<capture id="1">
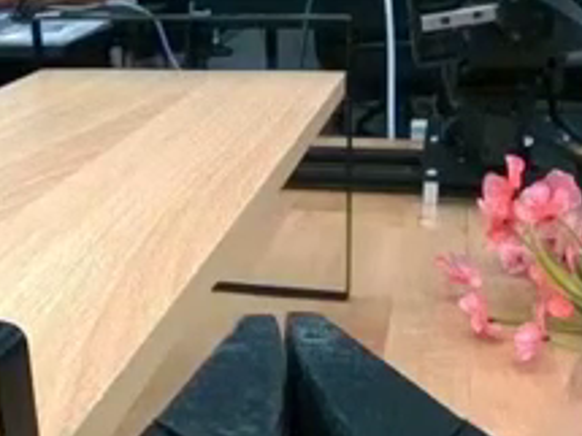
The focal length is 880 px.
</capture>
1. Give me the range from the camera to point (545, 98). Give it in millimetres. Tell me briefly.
751 mm.
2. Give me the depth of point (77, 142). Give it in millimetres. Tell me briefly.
388 mm.
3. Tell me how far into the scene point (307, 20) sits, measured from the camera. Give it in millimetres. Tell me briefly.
Estimated at 1072 mm.
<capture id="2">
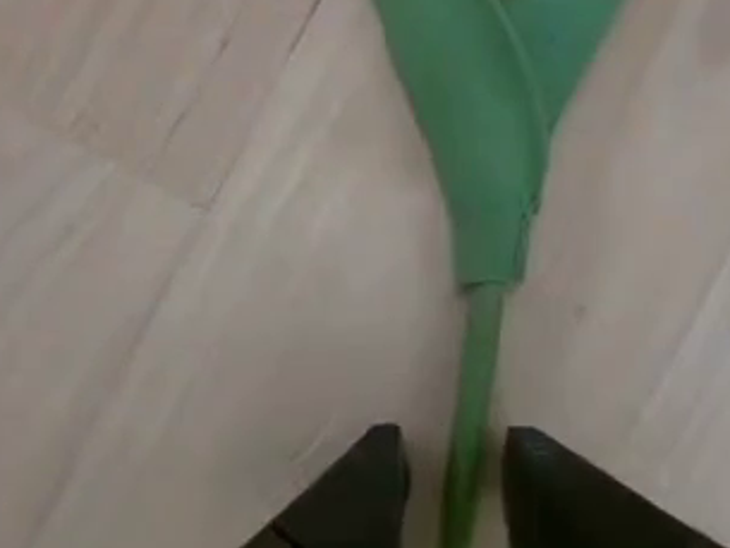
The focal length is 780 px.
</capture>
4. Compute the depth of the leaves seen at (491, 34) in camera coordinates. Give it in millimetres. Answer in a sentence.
Its depth is about 98 mm.
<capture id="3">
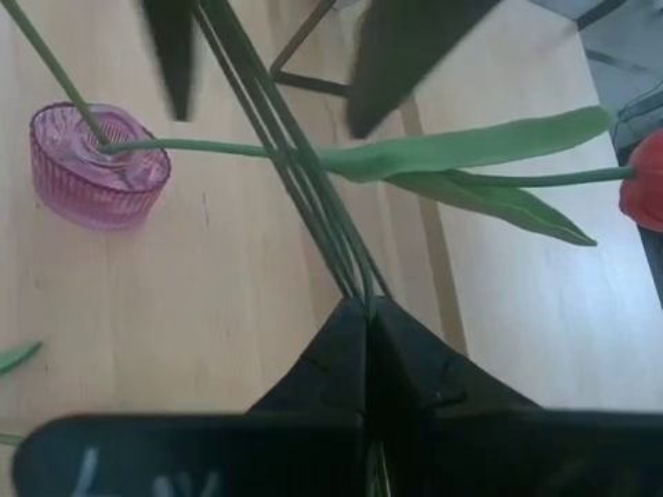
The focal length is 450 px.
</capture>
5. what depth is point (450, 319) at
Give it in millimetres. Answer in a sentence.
That's 212 mm.
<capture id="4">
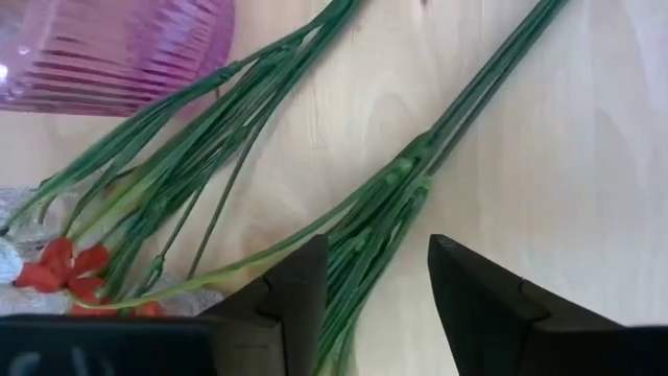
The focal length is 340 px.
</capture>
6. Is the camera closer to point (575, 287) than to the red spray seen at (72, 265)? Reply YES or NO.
YES
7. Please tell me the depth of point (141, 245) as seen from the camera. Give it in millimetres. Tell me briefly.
Looks like 163 mm.
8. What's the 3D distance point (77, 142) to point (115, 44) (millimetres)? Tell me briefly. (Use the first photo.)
Approximately 2003 mm.
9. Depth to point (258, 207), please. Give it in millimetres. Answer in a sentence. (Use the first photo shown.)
Point (258, 207) sits about 319 mm away.
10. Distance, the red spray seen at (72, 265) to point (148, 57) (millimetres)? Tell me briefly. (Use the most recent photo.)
Around 102 mm.
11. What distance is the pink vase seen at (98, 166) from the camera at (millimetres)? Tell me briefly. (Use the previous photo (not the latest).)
About 209 mm from the camera.
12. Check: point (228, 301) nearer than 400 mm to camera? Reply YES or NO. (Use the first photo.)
NO
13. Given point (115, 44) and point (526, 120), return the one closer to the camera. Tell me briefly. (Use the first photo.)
Closer: point (526, 120)
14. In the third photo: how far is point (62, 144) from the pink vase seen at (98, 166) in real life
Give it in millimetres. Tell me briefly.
Around 18 mm, point to point.
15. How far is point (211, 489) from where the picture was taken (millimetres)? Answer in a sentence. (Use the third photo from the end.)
The depth is 93 mm.
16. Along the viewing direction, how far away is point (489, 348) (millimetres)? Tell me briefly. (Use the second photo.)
96 mm, roughly.
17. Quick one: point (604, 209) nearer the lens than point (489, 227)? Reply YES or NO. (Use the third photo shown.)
NO
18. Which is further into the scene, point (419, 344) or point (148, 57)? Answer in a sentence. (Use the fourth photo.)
Point (419, 344) is deeper.
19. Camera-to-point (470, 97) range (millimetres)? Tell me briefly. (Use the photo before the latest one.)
Looks like 253 mm.
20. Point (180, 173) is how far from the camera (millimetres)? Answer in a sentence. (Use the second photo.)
The camera is 96 mm from point (180, 173).
